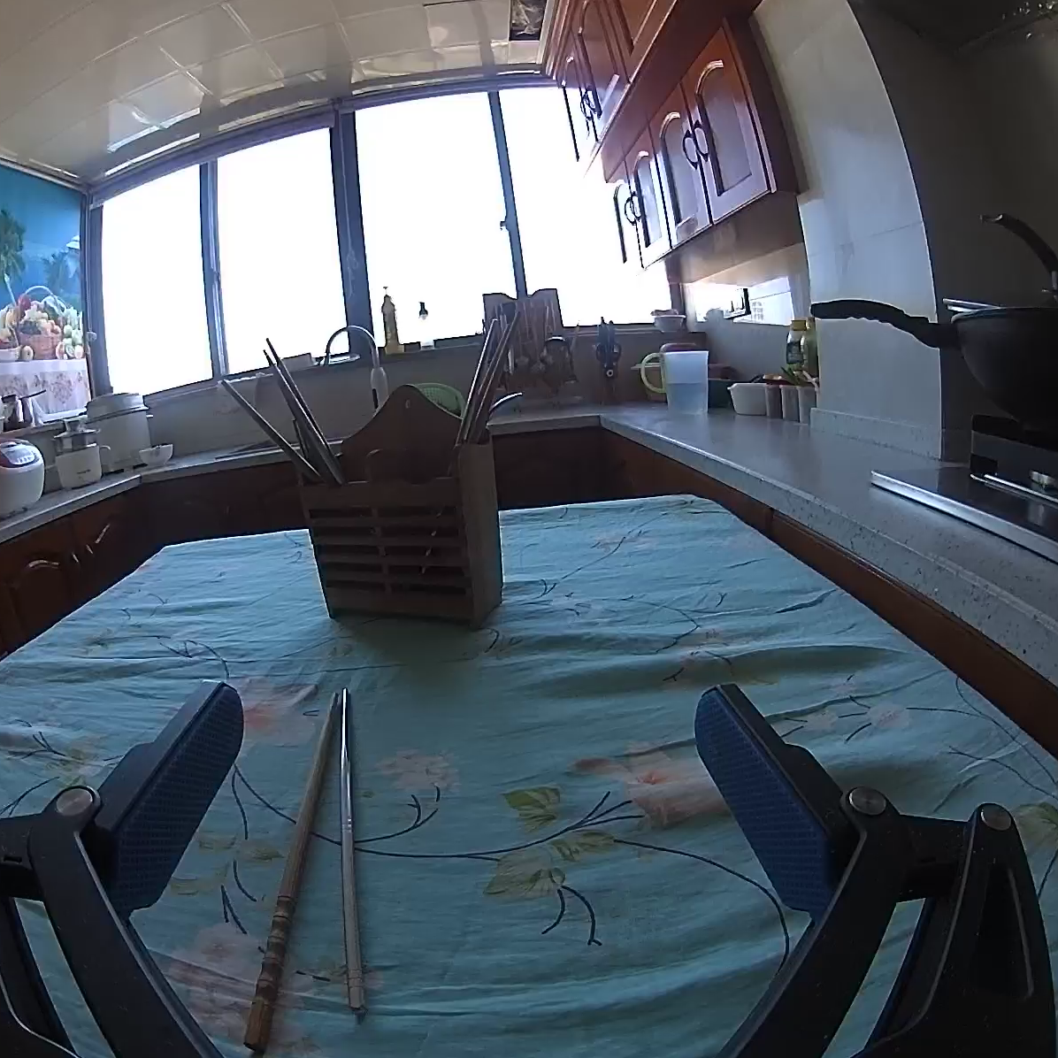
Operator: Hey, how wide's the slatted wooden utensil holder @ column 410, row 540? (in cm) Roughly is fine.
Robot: 15 centimetres
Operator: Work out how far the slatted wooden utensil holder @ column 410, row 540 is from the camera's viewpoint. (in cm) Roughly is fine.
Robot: Close to 38 centimetres.
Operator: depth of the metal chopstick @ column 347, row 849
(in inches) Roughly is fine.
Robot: I'd say 7 inches.
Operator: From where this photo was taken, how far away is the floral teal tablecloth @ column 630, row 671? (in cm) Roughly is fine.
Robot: Looks like 29 centimetres.
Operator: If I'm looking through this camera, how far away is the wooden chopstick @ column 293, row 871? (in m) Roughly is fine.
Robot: Somewhere near 0.18 metres.
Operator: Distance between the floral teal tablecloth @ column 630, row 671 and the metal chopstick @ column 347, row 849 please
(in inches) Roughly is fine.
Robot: 7 inches or so.
